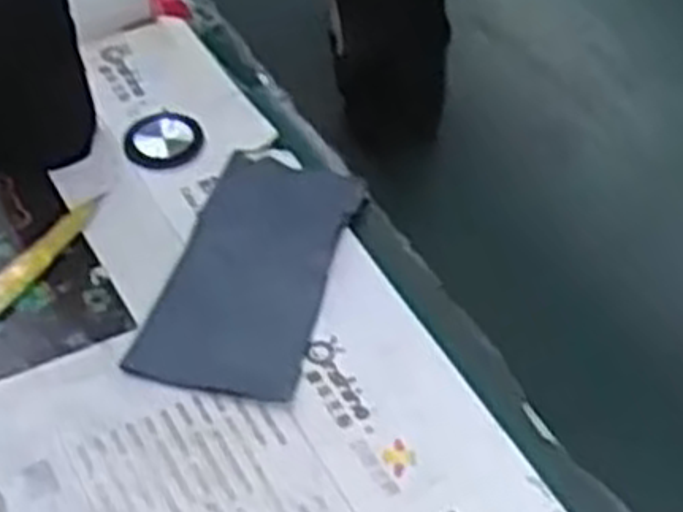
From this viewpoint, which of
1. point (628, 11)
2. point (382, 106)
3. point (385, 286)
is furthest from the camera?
point (628, 11)

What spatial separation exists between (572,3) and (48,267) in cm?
47.2

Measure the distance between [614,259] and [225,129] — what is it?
0.253m

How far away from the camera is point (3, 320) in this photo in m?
0.600

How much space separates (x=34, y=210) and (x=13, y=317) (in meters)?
0.077

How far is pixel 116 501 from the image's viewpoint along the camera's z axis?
532 millimetres

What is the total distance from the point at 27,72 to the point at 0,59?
0.051 ft

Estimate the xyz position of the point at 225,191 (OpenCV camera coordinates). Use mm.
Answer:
(-65, -36, 665)

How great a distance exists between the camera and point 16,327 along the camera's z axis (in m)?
0.601

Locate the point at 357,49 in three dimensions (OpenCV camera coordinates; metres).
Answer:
(0.009, -0.118, 0.684)

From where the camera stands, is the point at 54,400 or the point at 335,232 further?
the point at 335,232

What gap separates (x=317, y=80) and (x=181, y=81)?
11.1 cm

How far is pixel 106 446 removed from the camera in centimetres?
54.9

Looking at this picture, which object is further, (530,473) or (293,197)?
(293,197)

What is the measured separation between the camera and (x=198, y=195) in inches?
26.12

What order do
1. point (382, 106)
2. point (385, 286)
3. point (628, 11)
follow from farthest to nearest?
point (628, 11)
point (382, 106)
point (385, 286)

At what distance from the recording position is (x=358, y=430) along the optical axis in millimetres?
559

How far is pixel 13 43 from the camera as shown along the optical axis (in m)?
0.631

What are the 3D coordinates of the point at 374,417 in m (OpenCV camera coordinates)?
(0.016, 0.077, 0.563)

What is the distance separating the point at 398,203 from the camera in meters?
0.742

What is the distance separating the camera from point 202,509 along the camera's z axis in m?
0.529

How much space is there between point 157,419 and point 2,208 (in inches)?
6.85

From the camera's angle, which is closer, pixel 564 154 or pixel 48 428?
pixel 48 428
